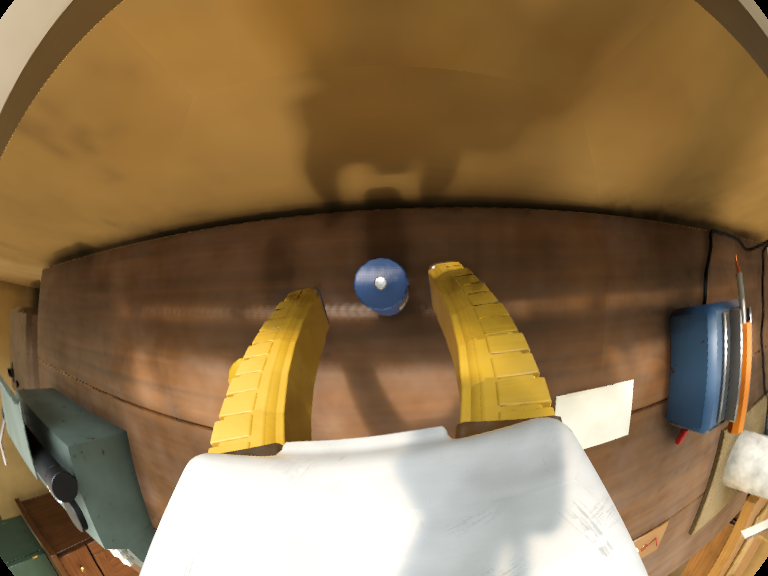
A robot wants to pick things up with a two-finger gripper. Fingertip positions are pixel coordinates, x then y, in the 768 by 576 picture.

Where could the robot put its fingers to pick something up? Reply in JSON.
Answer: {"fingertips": [[350, 308], [418, 271]]}

